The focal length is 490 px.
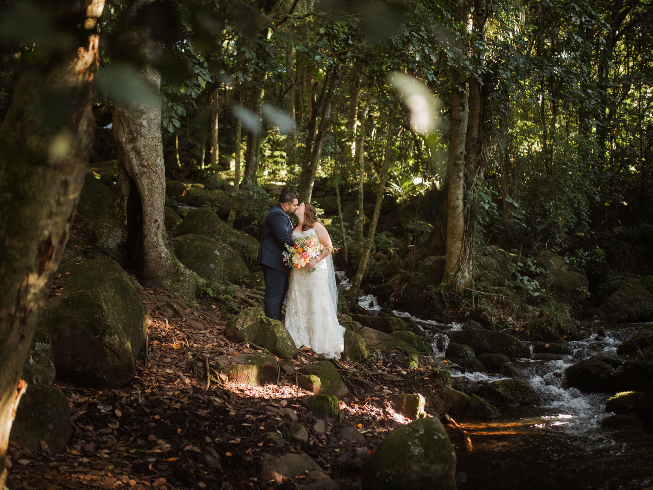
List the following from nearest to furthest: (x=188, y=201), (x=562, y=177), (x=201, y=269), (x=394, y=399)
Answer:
1. (x=394, y=399)
2. (x=201, y=269)
3. (x=562, y=177)
4. (x=188, y=201)

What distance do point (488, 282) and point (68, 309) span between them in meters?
10.3

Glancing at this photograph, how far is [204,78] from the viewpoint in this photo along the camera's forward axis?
18.8ft

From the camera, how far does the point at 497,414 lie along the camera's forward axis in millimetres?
6820

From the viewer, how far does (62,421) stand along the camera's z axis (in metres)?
3.84

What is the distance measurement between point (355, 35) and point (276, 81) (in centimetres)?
354

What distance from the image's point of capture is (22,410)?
3.65 metres

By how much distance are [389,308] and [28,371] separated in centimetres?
1015

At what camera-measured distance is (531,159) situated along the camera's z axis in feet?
45.5

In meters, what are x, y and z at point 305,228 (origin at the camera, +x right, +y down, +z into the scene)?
(-0.30, -0.24, 7.23)

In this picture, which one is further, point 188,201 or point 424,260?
point 188,201

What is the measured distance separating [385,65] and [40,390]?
7.35 m

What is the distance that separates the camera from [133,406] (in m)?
4.56

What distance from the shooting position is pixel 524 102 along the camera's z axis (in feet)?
40.1

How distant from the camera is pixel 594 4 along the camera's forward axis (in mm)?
11931

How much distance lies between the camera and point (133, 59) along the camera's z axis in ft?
4.19

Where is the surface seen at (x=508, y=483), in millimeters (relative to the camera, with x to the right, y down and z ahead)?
(1836, 2393, 4914)

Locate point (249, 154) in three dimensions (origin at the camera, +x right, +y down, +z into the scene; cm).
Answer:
(-246, -289, 1573)

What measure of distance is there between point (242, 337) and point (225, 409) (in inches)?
64.1

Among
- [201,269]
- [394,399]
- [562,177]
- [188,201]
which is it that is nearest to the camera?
[394,399]

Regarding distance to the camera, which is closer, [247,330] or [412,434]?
[412,434]

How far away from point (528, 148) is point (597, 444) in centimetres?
988

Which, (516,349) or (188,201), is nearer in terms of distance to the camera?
(516,349)
